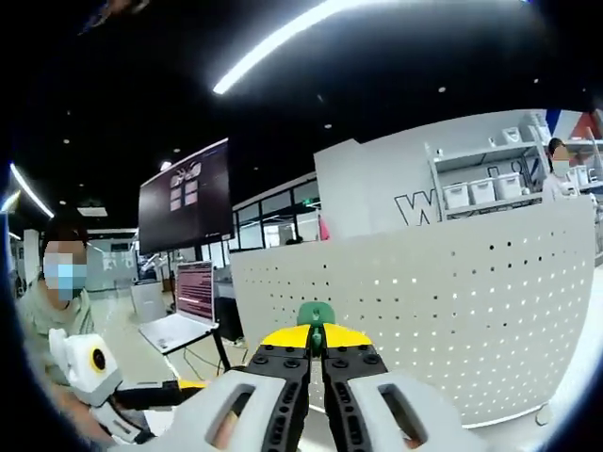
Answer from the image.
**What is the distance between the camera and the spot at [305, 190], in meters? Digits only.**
4.02

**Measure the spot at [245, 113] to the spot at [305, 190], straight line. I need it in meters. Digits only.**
2.16

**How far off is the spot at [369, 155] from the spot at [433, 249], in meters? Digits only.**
2.88

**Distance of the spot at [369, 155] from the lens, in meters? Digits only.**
2.74

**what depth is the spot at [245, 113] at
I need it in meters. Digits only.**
2.07

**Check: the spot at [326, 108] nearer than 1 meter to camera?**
no

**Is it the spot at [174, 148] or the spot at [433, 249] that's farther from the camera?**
spot at [174, 148]

